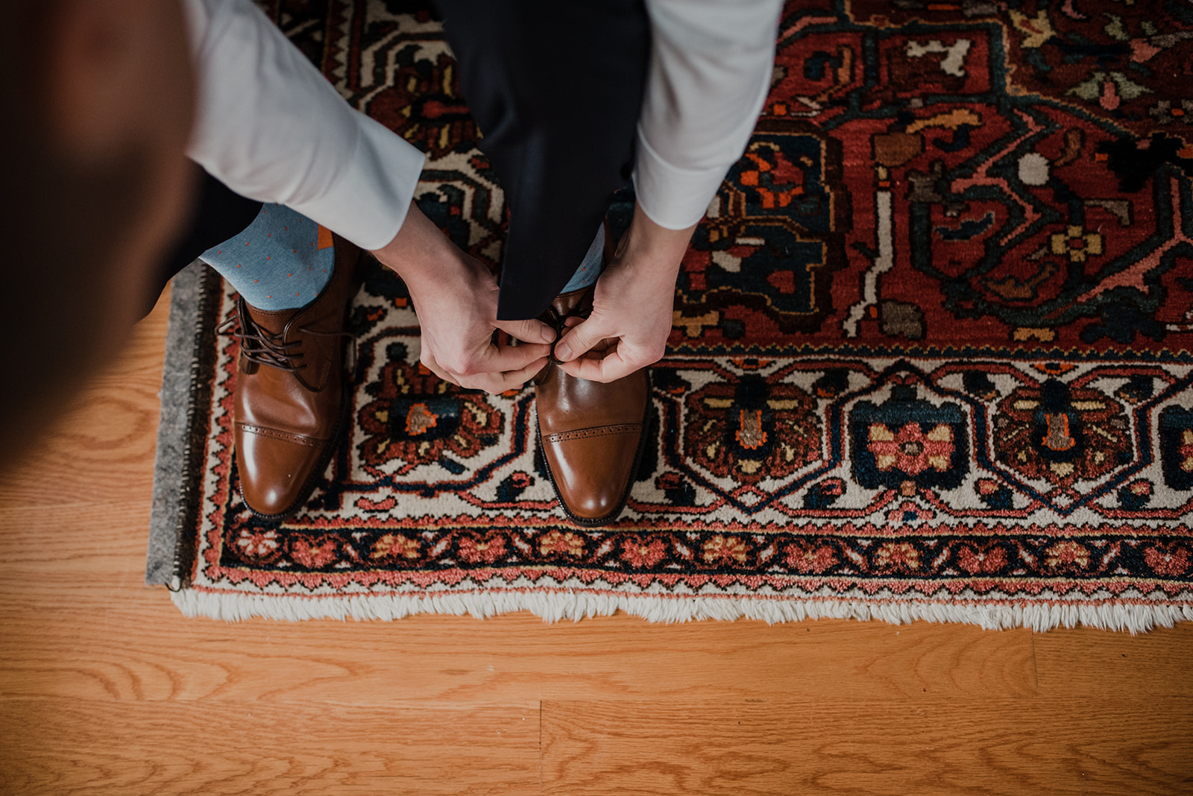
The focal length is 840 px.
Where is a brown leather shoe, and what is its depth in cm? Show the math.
Position in the image: (292, 391)
Edge pixels: (262, 517), (335, 236)
Size in pixels = √((335 − 262)² + (517 − 236)²) = 290 px
Physical size ≈ 27.9 cm
Distance = focal length × physical size ÷ size in pixels = 840 × 27.9 ÷ 290 = 80.8 cm
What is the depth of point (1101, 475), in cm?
81.0
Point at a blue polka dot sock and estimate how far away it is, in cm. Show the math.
Position in the image: (276, 258)
Edge pixels: (200, 258), (334, 255)
Size in pixels = √((334 − 200)² + (258 − 255)²) = 134 px
Physical size ≈ 11.6 cm
Distance = focal length × physical size ÷ size in pixels = 840 × 11.6 ÷ 134 = 72.7 cm
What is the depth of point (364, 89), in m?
0.921
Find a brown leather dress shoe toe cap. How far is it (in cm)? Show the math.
Position in the image: (593, 467)
Edge pixels: (568, 510), (626, 423)
Size in pixels = √((626 − 568)² + (510 − 423)²) = 105 px
Physical size ≈ 9.9 cm
Distance = focal length × physical size ÷ size in pixels = 840 × 9.9 ÷ 105 = 79.2 cm
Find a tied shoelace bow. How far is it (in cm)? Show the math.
Position in the image: (272, 342)
Edge pixels: (216, 329), (355, 361)
Size in pixels = √((355 − 216)² + (361 − 329)²) = 143 px
Physical size ≈ 13.3 cm
Distance = focal length × physical size ÷ size in pixels = 840 × 13.3 ÷ 143 = 78.1 cm
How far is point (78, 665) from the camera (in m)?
0.822
